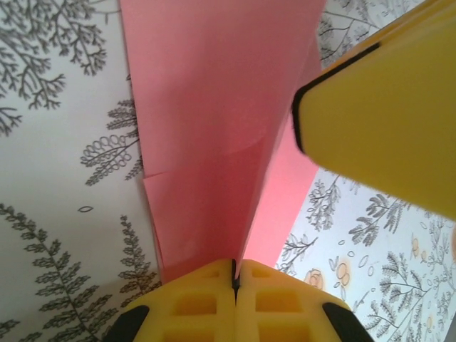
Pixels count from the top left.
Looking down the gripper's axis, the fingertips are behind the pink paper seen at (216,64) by 1.4 in.
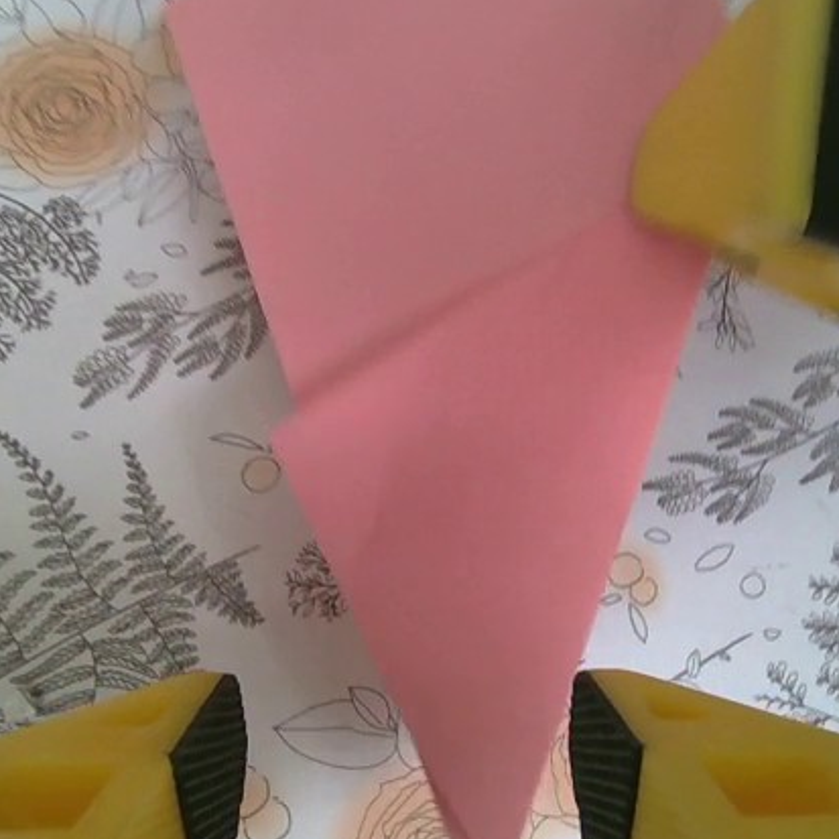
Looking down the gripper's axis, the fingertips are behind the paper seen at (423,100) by 3.2 in.
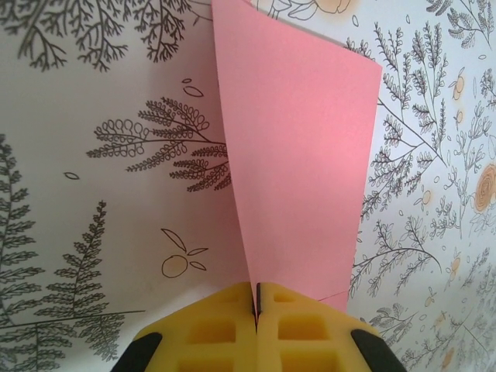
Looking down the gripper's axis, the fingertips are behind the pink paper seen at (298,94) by 1.7 in.
